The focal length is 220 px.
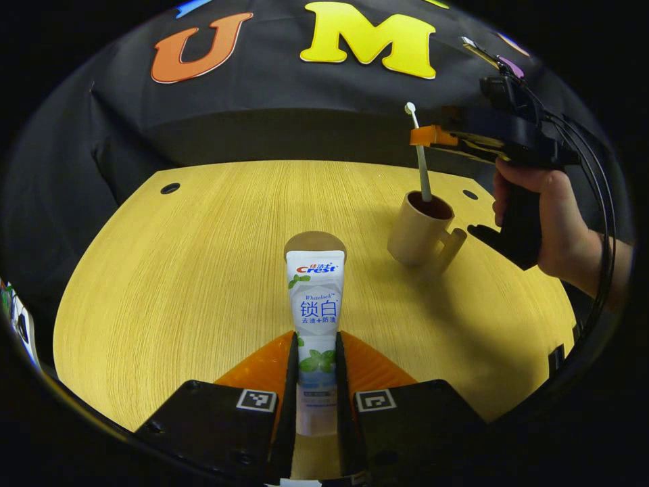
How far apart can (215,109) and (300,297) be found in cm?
55.9

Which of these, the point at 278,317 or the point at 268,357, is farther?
the point at 278,317

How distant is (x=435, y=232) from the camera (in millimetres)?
252

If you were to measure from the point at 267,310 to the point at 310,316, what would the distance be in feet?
0.41

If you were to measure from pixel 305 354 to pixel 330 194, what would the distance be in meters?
0.36

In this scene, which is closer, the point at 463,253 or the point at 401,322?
the point at 401,322

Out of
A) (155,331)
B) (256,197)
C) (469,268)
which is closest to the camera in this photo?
(155,331)

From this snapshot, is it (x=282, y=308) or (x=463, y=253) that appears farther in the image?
(x=463, y=253)

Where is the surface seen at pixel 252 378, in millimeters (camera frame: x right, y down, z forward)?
(-34, 73, 79)

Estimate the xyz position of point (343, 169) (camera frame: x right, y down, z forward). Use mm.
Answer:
(49, -214, 514)

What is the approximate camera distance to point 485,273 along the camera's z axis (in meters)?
0.29

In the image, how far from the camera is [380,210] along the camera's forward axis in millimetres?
394

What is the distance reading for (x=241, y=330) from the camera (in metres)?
0.21

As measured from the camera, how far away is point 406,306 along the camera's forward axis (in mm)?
248

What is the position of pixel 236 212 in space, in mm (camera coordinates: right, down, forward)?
(-156, -64, 355)

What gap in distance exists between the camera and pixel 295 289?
13.2 centimetres

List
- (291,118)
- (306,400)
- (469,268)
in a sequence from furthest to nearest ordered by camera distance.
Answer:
(291,118) → (469,268) → (306,400)

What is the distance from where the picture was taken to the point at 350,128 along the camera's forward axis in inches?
18.59

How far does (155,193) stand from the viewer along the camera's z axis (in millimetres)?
383

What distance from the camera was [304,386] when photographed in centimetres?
10.2

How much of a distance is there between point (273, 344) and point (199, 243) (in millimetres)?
249

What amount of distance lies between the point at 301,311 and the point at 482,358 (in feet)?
0.88

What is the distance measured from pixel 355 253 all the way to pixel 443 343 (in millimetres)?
189
